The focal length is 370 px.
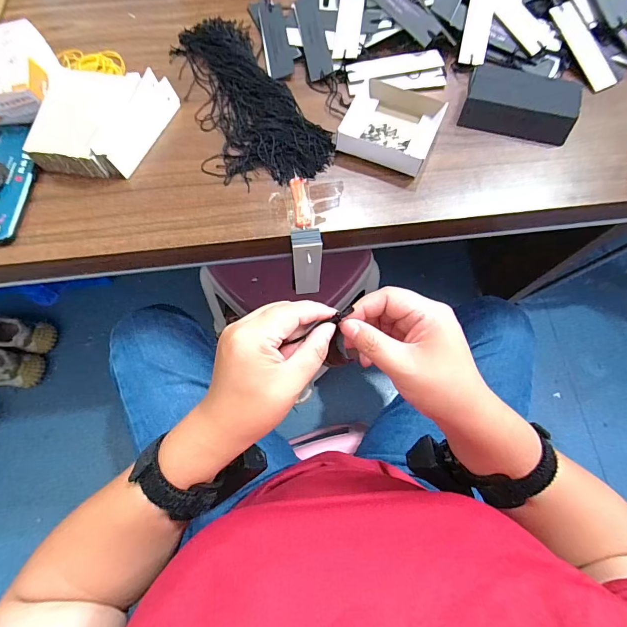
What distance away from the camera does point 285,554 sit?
21.4 centimetres

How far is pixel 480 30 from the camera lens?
486 millimetres

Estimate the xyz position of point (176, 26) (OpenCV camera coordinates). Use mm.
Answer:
(-195, -408, 517)

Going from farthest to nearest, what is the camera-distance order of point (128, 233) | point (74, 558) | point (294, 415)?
point (294, 415) → point (128, 233) → point (74, 558)

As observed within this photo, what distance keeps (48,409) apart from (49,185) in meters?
0.91

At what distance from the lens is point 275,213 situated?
0.42 m

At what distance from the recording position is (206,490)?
0.27 m

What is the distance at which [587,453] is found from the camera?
1.07 metres

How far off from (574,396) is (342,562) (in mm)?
1195

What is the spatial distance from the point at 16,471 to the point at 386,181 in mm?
1262

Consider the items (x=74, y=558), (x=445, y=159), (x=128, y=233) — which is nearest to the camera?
(x=74, y=558)

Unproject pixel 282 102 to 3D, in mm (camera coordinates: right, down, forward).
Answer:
(-39, -260, 450)

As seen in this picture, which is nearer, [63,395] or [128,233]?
[128,233]

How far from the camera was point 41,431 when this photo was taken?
1053 millimetres

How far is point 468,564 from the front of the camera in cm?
20.8

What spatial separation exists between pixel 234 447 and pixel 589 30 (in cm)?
66.5

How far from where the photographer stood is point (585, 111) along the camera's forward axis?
0.47m

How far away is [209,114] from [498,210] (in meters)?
0.37

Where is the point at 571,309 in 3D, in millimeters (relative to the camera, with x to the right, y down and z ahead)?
(836, -12, 1203)

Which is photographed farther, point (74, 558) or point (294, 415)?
point (294, 415)

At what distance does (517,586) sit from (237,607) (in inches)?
5.79

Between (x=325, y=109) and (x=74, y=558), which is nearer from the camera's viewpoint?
(x=74, y=558)

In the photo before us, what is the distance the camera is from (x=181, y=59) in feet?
1.63
